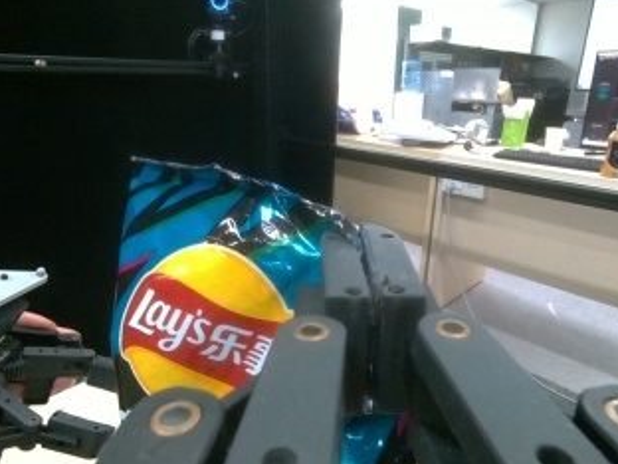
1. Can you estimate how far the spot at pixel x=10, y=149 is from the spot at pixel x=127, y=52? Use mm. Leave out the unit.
408
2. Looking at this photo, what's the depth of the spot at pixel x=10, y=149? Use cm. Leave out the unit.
107.3
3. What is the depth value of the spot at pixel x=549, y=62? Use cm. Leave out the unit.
348.7
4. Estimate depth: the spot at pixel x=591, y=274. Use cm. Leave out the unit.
140.1
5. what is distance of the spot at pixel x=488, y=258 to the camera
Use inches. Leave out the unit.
64.7
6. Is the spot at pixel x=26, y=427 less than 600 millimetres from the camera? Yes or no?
yes
